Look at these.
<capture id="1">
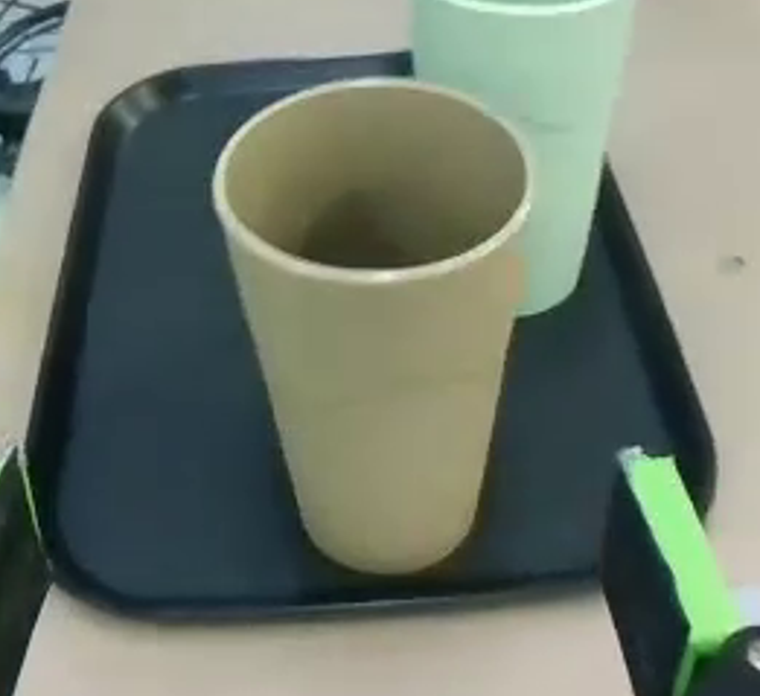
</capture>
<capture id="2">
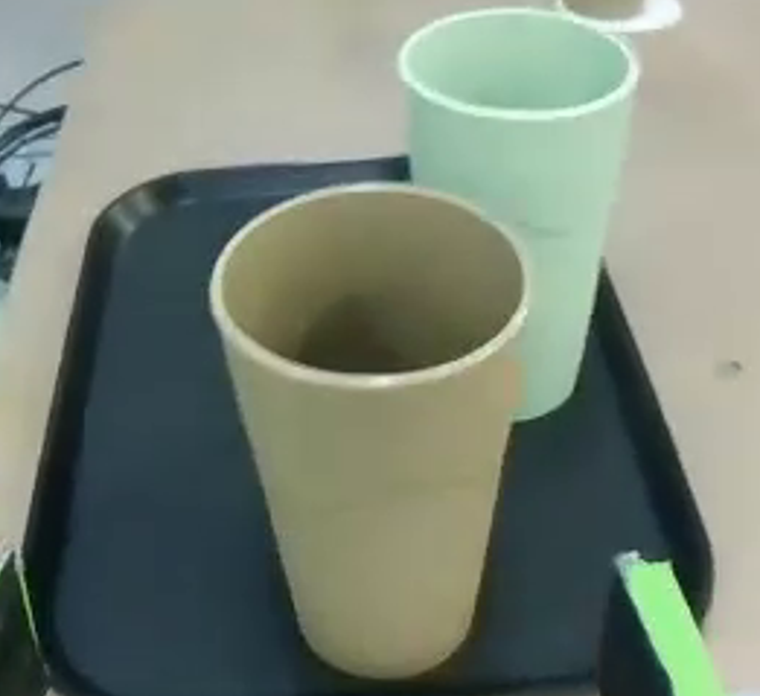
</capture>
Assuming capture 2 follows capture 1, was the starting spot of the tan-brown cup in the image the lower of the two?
no
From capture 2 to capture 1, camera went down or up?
down
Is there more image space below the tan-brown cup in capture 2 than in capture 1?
no
